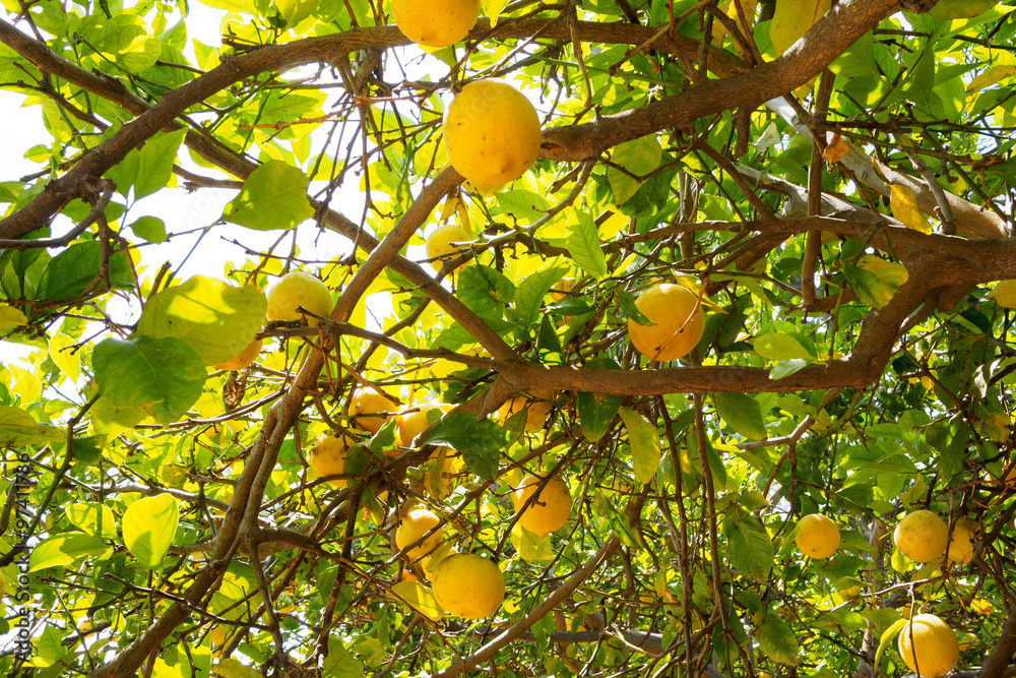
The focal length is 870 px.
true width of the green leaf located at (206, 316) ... 0.05 metres
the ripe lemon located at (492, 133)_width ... 0.08 metres
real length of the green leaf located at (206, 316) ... 0.08 metres
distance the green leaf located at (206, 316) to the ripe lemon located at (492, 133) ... 0.27 metres
